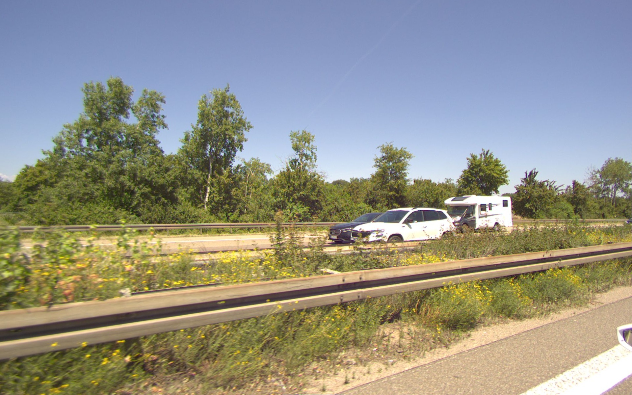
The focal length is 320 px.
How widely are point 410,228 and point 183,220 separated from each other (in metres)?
17.2

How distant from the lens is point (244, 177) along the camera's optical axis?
26.7m

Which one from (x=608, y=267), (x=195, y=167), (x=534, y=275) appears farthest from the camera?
(x=195, y=167)

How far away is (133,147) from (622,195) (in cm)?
9179

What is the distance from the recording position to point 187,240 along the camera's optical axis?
16.2m

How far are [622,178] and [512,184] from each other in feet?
109

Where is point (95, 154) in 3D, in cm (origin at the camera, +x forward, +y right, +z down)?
(2361, -1624, -319)

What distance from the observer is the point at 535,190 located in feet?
159

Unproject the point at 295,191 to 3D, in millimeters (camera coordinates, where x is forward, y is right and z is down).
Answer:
(27515, -1962, -695)

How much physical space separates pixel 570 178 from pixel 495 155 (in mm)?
24823

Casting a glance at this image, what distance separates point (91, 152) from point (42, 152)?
3.16 meters

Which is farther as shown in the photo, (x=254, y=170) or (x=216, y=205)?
(x=254, y=170)

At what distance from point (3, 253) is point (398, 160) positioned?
33.4m

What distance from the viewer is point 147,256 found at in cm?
387

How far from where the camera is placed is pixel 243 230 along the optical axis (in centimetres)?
2480

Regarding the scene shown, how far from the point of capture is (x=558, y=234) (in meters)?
6.85

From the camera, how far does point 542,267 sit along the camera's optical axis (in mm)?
5546

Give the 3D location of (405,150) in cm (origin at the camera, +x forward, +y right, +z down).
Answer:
(3321, 887, -486)

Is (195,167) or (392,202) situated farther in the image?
(392,202)

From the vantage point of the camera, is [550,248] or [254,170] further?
[254,170]

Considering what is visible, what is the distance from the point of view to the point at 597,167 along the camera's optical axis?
60148 millimetres

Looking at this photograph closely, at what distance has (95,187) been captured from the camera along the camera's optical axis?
21.7 meters

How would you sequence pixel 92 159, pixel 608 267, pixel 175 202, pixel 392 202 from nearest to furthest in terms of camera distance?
pixel 608 267 < pixel 92 159 < pixel 175 202 < pixel 392 202
